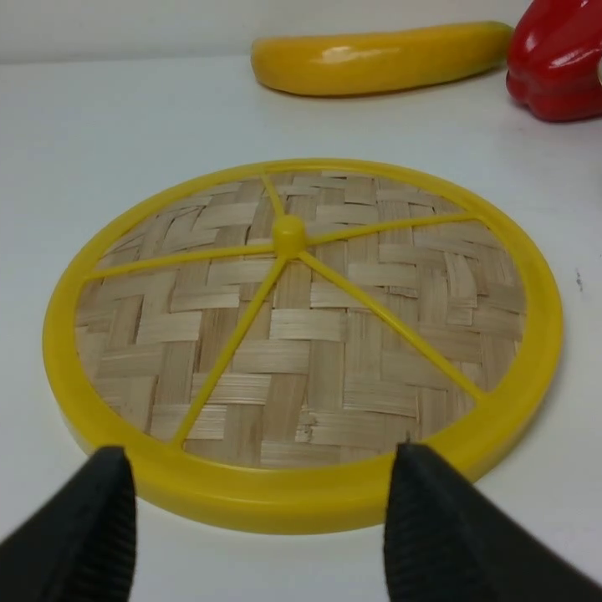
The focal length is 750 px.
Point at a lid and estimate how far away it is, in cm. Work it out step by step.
Location: (303, 320)
Edge pixels: (44, 346), (559, 346)
Size in pixels = 559 - 44 = 515 px
True size: about 20.2 cm
Distance from the camera = focal length * true size / size in pixels = 750 * 20.2 / 515 = 29.4 cm
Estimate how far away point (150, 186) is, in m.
0.415
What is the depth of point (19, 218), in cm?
39.9
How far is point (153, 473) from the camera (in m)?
0.259
